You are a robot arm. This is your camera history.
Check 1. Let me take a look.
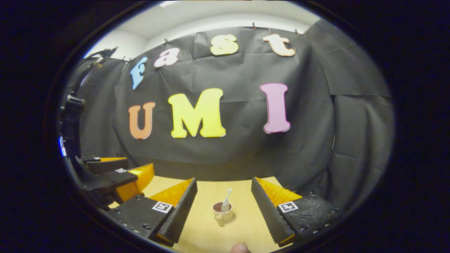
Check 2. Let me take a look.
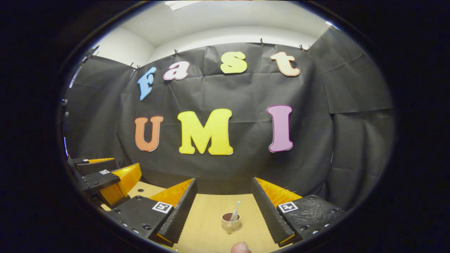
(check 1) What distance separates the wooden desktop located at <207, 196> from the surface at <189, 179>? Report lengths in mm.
Approx. 245 millimetres.

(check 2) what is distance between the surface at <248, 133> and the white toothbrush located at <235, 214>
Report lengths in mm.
Approx. 499 millimetres.

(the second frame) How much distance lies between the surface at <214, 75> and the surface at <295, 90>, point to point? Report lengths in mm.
Approx. 600 millimetres.

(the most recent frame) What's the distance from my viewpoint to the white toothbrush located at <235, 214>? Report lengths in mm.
Approx. 323 millimetres.

